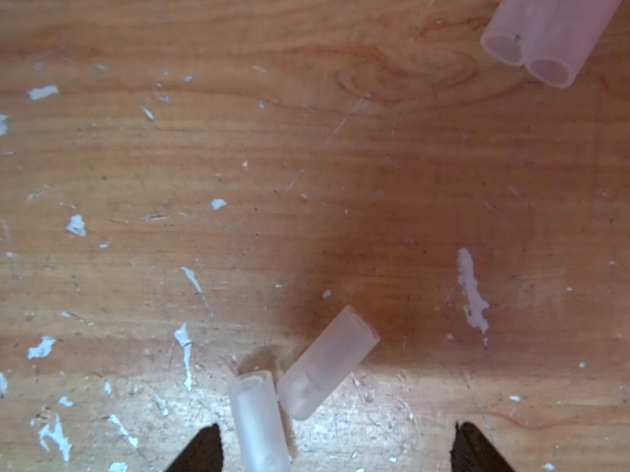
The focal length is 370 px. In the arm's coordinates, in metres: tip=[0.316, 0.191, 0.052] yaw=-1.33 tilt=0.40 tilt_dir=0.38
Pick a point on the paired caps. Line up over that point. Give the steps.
Paired caps: pixel (562, 1)
Spot straight below the gripper: (340, 379)
Offset right in the image ≈ 0.068 m
Offset up in the image ≈ 0.114 m
Image right, in the arm's axes = (cos(yaw), sin(yaw)) = (cos(-1.33), sin(-1.33)) = (0.238, -0.971)
Image up, in the arm's axes = (-sin(yaw), cos(yaw)) = (0.971, 0.238)
Move = offset right × image right + offset up × image up = 0.068 × (0.238, -0.971) + 0.114 × (0.971, 0.238) = (0.127, -0.039) m
New position = tip + move = (0.316, 0.191) + (0.127, -0.039) = (0.443, 0.152) m
Distance to move = √(0.127² + (-0.039)²) = 0.133 m
Lined up before moving (within 0.02 m)? 0.133 ≥ 0.02, so no
